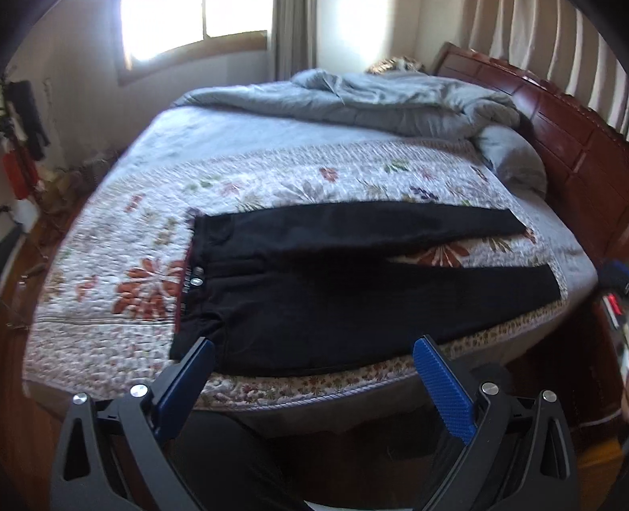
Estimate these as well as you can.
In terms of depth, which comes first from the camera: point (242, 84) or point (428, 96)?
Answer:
Point (428, 96), it seems.
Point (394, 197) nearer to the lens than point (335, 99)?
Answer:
yep
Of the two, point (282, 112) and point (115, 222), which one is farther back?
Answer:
It's point (282, 112).
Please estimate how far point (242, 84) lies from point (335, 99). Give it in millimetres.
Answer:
Somewhere around 1189 mm.
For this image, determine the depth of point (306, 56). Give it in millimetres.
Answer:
Close to 1438 mm.
